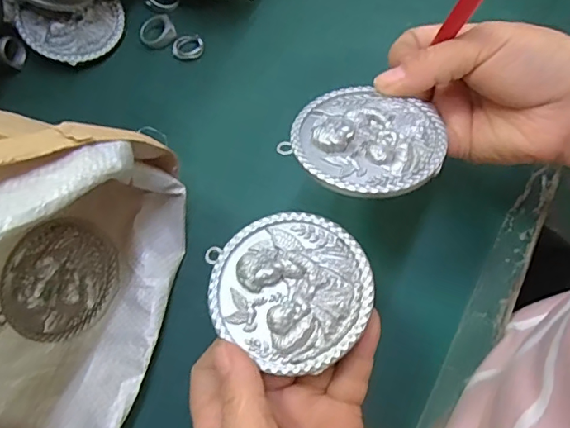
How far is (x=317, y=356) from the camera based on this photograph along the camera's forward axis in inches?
8.48

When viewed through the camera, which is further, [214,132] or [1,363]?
[214,132]

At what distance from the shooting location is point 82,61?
36.9 cm

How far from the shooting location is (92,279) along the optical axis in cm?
29.9

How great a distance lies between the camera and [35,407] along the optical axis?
0.917 feet

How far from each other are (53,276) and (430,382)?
0.231 m

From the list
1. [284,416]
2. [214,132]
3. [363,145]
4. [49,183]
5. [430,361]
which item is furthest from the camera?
[214,132]

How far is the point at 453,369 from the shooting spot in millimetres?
288

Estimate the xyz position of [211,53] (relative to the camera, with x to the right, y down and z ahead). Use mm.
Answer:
(-55, -122, 381)

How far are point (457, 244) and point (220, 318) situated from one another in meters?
0.167

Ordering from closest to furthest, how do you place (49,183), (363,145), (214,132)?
(49,183) < (363,145) < (214,132)

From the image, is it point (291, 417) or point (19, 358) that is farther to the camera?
point (19, 358)

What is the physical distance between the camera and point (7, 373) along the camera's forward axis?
292 mm

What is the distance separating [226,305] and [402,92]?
140mm

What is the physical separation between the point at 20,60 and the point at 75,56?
4.5cm

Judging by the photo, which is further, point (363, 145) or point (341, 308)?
point (363, 145)

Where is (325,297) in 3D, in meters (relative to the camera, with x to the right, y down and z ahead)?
(0.018, 0.037, 0.224)

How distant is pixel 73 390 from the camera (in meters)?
0.277

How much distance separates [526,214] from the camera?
324 mm

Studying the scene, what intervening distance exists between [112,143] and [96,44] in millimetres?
175

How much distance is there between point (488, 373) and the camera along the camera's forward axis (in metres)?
0.274

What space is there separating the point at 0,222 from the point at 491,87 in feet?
0.739

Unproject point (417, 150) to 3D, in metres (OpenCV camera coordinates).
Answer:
(0.063, -0.030, 0.240)
